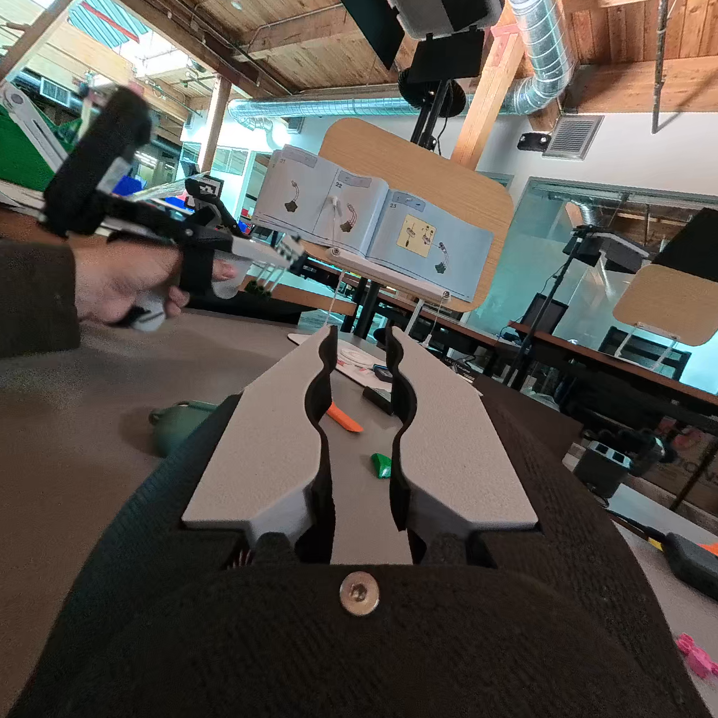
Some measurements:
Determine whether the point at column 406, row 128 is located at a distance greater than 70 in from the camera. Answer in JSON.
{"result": true}
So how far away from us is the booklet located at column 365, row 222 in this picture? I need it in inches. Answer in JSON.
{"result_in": 20.9}
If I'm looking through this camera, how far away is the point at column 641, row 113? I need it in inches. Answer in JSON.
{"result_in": 120.7}
